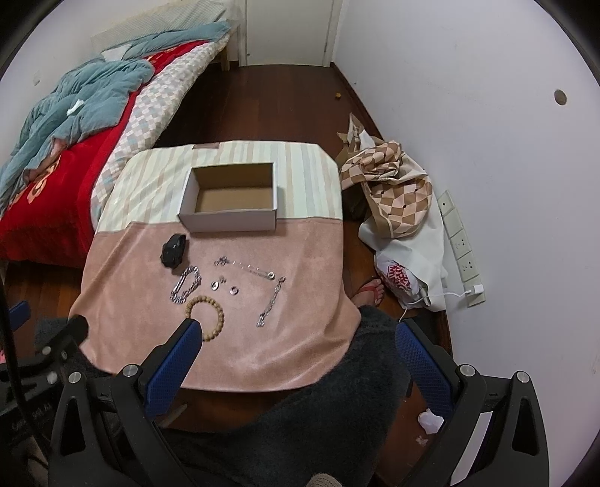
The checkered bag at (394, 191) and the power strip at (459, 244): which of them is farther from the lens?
Looks like the checkered bag.
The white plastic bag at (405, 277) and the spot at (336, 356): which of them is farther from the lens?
Looks like the white plastic bag at (405, 277).
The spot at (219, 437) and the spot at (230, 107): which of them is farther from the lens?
Looks like the spot at (230, 107).
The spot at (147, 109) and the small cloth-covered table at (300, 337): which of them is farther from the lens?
Looks like the spot at (147, 109).
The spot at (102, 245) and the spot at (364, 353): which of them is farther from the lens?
Looks like the spot at (102, 245).
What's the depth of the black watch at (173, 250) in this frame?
Its depth is about 36.7 cm.
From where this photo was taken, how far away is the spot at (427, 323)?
84.7 cm or so.
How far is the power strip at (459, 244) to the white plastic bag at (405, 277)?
Looks like 26.2 cm.
